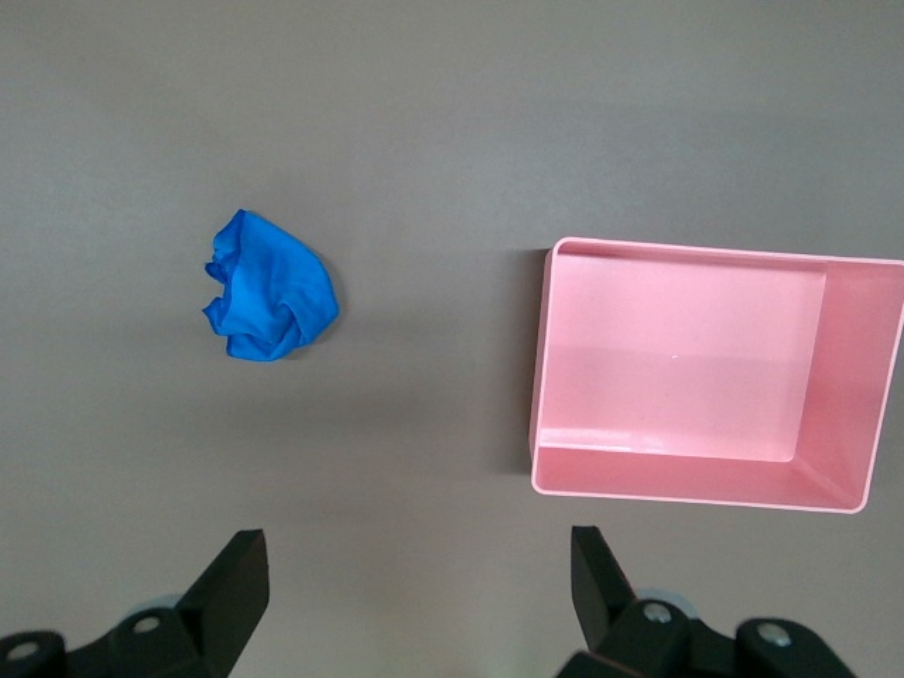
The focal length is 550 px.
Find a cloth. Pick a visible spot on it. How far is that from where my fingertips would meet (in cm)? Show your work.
Where the fingertips would meet: pixel (419, 540), depth ≈ 16.4 cm
Cloth: pixel (277, 302), depth ≈ 54.6 cm
Forward = object depth − fingertip depth = 54.6 − 16.4 = 38.2 cm
Right of the fingertips ≈ -16.7 cm
Down from the fingertips ≈ -9.8 cm
Distance = √(forward² + right² + down²) = √(38.2² + (-16.7)² + (-9.8)²) = 42.8 cm
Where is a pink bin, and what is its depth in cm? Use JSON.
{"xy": [708, 375], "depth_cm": 59.5}
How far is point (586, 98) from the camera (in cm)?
54.8
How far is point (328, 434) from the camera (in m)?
0.62
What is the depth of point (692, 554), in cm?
63.6
